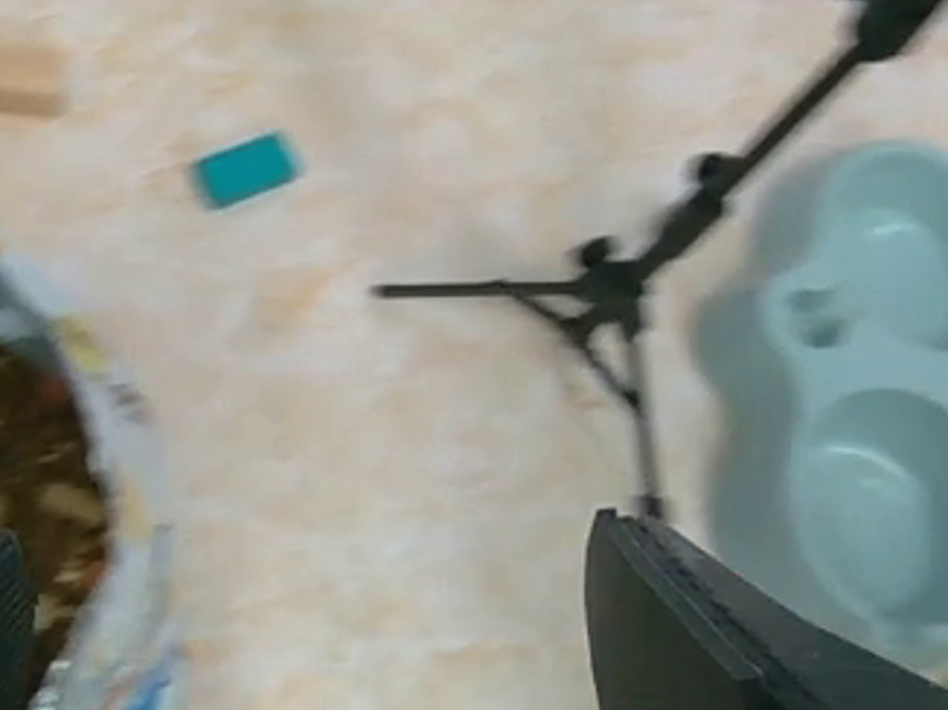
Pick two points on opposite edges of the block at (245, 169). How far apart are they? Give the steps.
True size: about 5.0 cm
Edge pixels: (198, 188), (288, 154)
Size in the image = sqrt((288 - 198)^2 + (188 - 154)^2) = 96 px
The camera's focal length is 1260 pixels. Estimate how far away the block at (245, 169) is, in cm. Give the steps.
Distance = focal length * true size / size in the image = 1260 * 5.0 / 96 = 65.6 cm
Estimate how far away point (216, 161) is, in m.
0.651
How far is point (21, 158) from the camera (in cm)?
63.9
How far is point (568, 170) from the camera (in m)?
0.710
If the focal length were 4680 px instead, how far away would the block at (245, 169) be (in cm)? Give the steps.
Distance = focal length * true size / size in the image = 4680 * 5.0 / 96 = 243.8 cm
